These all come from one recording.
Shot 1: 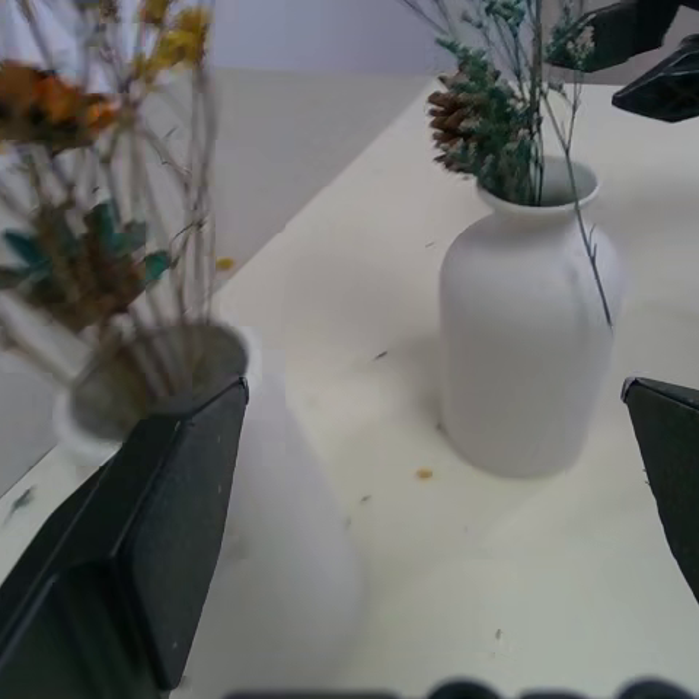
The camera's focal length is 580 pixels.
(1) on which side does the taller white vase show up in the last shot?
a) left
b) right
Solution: b) right
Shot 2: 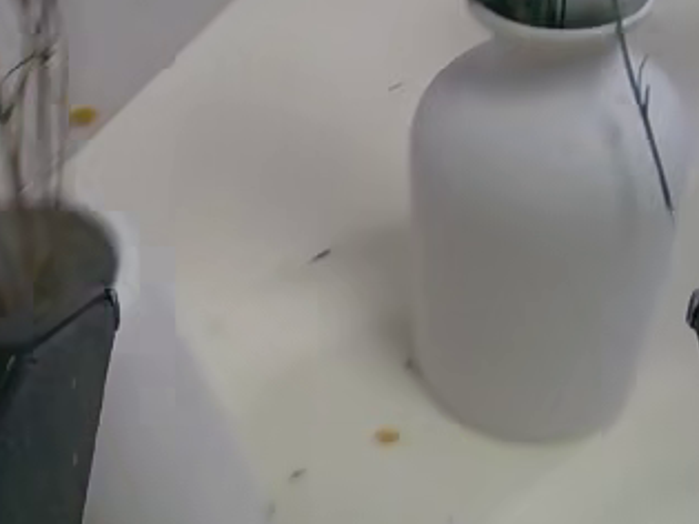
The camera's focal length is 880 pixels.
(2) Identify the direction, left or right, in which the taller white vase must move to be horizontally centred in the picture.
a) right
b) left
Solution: b) left
